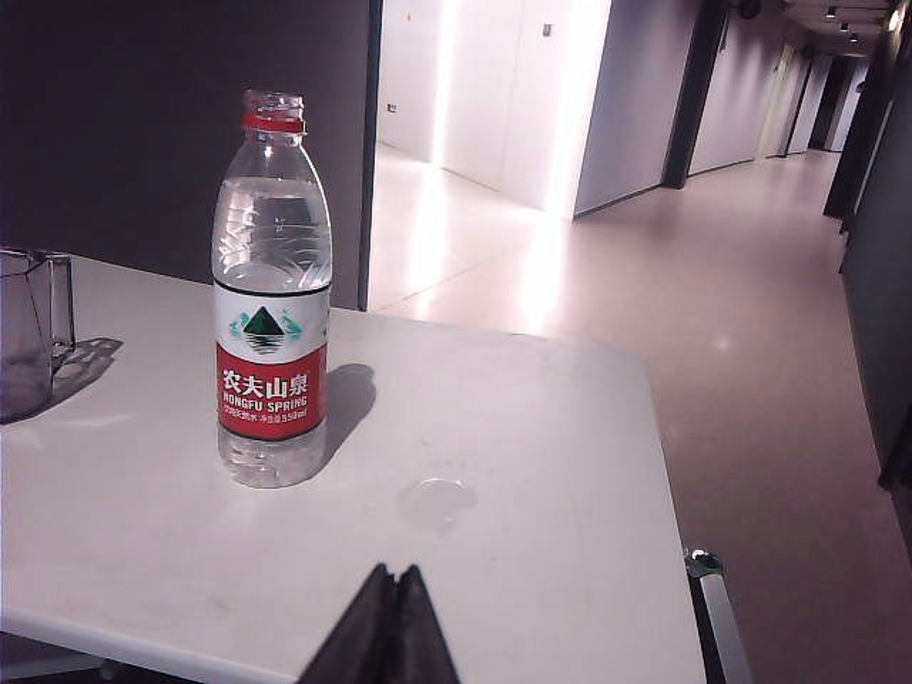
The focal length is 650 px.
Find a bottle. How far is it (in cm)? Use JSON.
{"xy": [271, 234], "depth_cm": 34.1}
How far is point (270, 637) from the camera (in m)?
0.301
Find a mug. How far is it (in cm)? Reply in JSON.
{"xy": [36, 278], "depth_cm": 42.6}
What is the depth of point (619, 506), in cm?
42.6
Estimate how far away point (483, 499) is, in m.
0.417
